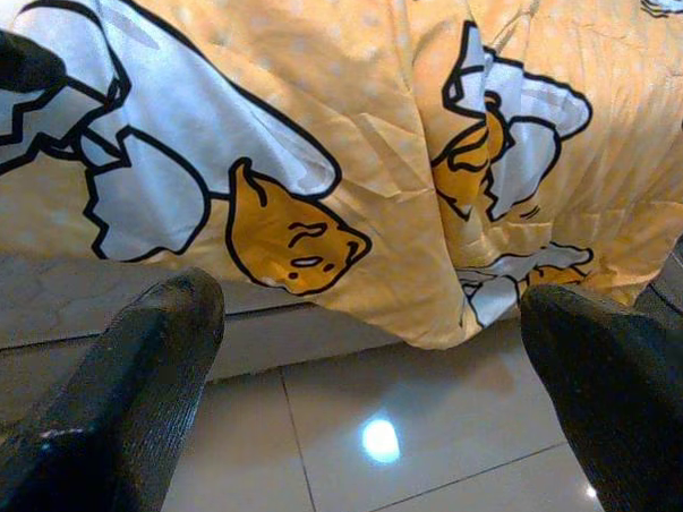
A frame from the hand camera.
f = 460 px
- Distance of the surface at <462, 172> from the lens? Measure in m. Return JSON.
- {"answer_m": 0.388}
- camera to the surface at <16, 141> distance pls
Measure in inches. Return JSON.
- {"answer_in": 11.4}
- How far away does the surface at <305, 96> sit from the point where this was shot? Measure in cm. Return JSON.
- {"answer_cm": 34.5}
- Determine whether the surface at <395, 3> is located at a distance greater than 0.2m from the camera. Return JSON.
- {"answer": true}
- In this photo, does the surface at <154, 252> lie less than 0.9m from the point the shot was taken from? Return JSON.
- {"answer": true}
